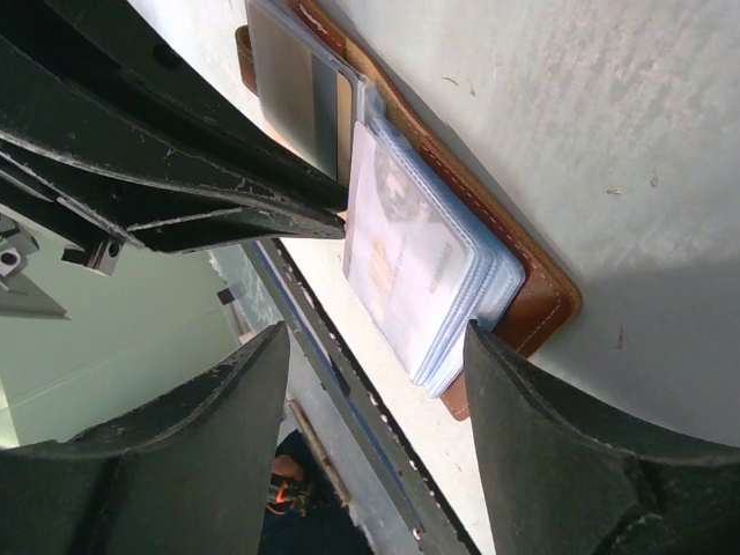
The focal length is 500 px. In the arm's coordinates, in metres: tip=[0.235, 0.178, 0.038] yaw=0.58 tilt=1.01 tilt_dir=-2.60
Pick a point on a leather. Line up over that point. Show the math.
Leather: at (545, 305)
Going straight down, the gripper lands at: (426, 308)
Offset right in the picture: about 0.031 m
Offset up in the picture: about 0.030 m
Picture right, in the arm's axes = (cos(yaw), sin(yaw)) = (cos(0.58), sin(0.58)) = (0.836, 0.548)
Picture up, in the arm's axes = (-sin(yaw), cos(yaw)) = (-0.548, 0.836)
Move = offset right * picture right + offset up * picture up = 0.031 * (0.836, 0.548) + 0.030 * (-0.548, 0.836) = (0.009, 0.042) m
New position = tip + move = (0.235, 0.178) + (0.009, 0.042) = (0.244, 0.220) m
Length of the move = sqrt(0.009^2 + 0.042^2) = 0.043 m
Lined up before the move (within 0.02 m)? 0.043 >= 0.02, so no
